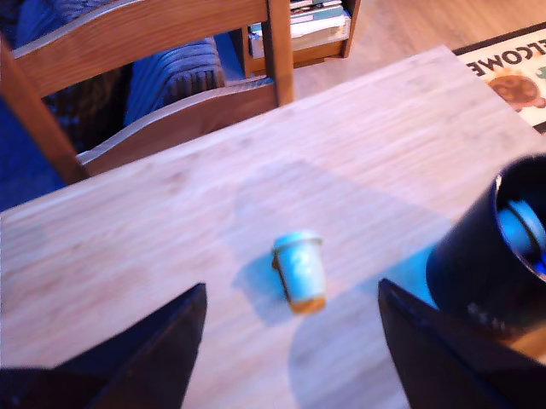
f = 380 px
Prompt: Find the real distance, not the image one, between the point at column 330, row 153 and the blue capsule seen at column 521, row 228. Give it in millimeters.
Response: 152

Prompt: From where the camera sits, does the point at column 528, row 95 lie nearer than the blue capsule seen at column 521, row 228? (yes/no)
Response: No

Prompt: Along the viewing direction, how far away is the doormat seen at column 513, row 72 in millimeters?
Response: 1377

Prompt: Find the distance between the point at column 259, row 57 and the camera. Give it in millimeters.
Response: 1284

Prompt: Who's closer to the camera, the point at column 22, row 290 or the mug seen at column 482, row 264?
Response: mug seen at column 482, row 264

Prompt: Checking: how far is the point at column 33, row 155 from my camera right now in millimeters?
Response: 763

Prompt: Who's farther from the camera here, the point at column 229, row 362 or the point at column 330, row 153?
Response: point at column 330, row 153

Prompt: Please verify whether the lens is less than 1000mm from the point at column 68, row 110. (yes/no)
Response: Yes

